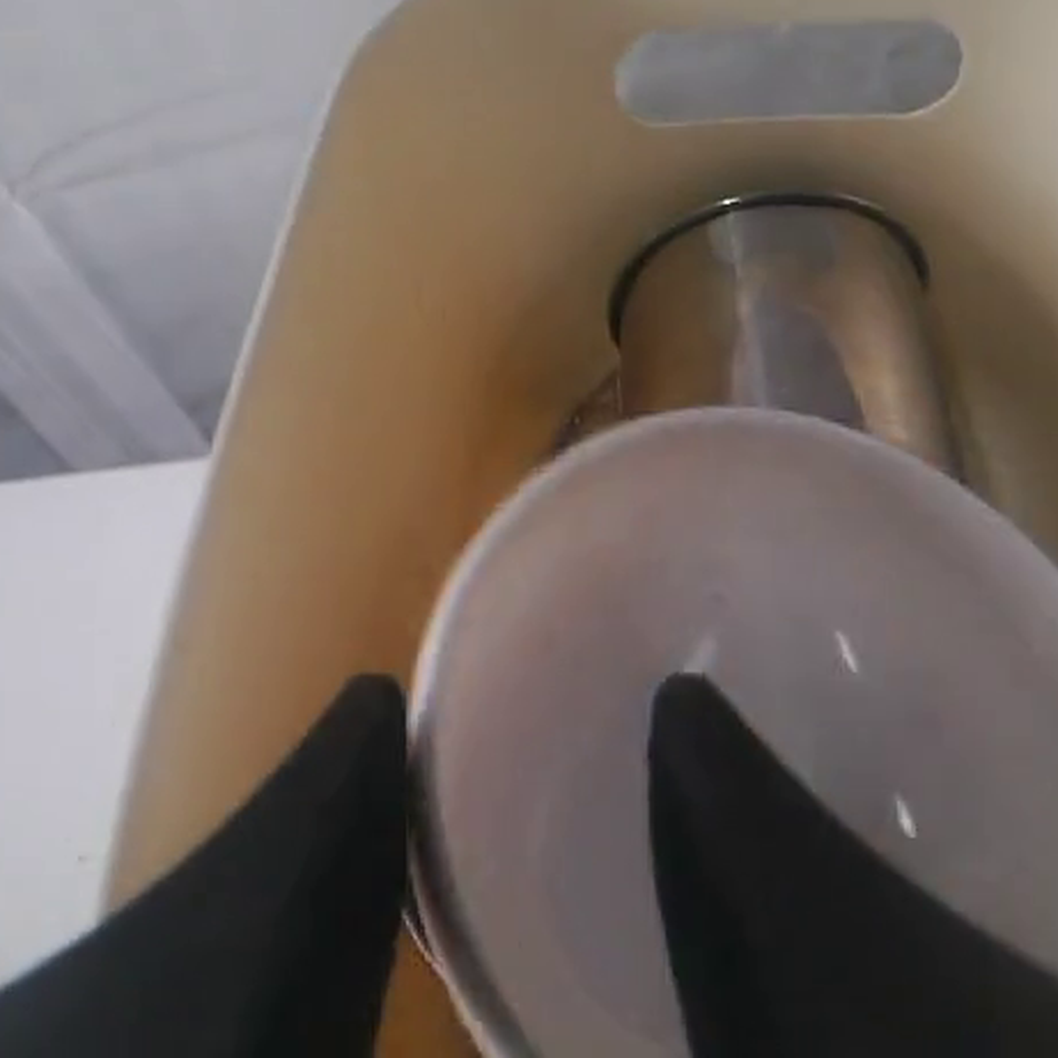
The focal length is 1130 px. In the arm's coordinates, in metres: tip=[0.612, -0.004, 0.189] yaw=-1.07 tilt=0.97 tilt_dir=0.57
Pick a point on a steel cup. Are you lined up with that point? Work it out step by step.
Steel cup: at (783, 327)
Spot straight below the gripper: (595, 1022)
Error right in the image ≈ 0.052 m
Error up in the image ≈ 0.136 m
Image right, in the arm's axes = (cos(yaw), sin(yaw)) = (cos(-1.07), sin(-1.07)) = (0.480, -0.877)
Image up, in the arm's axes = (-sin(yaw), cos(yaw)) = (0.877, 0.480)
Move = error right × image right + error up × image up = 0.052 × (0.480, -0.877) + 0.136 × (0.877, 0.480) = (0.144, 0.020) m
Goal = tip + move = (0.612, -0.004) + (0.144, 0.020) = (0.756, 0.016) m
Distance to move = √(0.144² + 0.020²) = 0.145 m
Lined up (within 0.02 m)? 0.145 ≥ 0.02, so no
